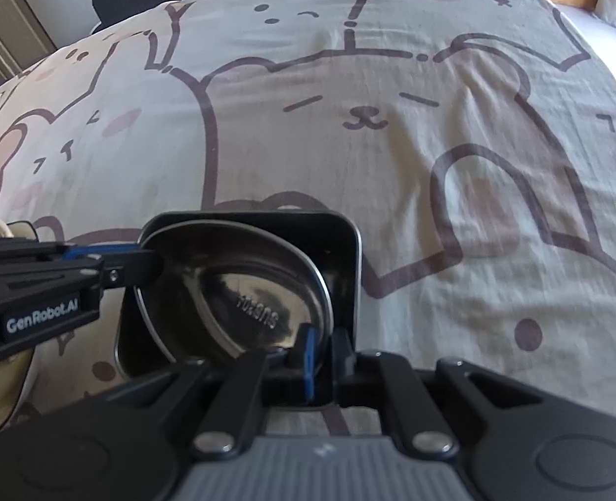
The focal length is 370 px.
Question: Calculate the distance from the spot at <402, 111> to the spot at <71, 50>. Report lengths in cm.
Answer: About 56.8 cm.

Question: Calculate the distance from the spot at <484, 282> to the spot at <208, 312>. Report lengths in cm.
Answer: About 16.9 cm.

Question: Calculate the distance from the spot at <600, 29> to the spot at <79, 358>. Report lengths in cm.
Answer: About 270.8 cm.

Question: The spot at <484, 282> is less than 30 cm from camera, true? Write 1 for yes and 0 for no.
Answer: 1

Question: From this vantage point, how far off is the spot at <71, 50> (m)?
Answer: About 0.467 m.

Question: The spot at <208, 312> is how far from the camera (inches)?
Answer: About 7.4 in.

